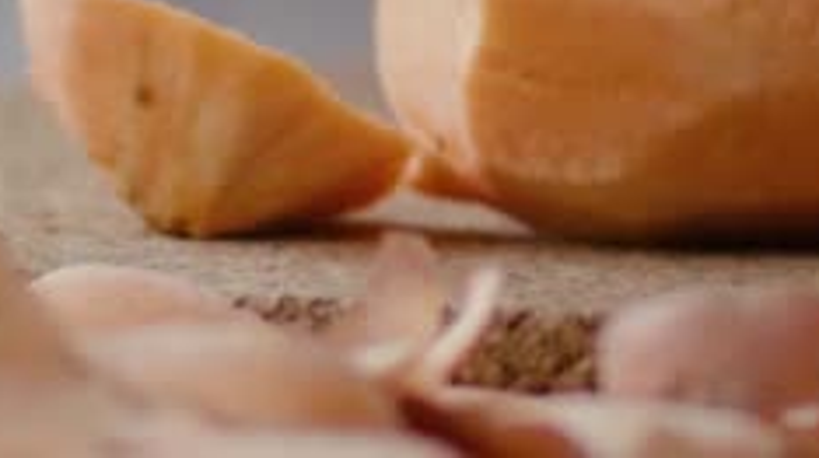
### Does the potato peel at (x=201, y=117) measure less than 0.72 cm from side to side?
no

